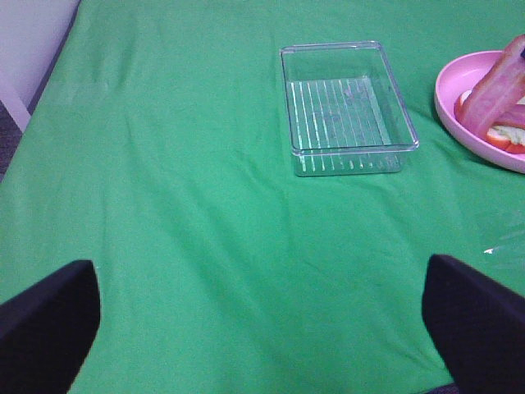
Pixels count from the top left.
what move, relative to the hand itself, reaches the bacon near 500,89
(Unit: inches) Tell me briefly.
11 inches to the right, 0 inches up and 14 inches forward in the gripper frame.

